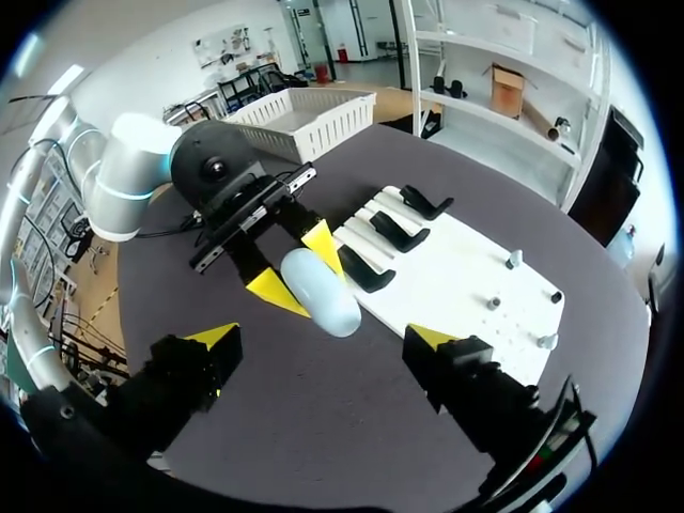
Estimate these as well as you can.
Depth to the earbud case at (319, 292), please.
105 mm
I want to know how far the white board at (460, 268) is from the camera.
214 mm
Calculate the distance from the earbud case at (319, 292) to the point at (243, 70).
4899 mm
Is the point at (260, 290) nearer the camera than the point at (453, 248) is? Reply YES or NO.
YES
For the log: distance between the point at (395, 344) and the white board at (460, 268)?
106 mm
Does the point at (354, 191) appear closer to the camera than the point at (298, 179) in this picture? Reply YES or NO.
NO
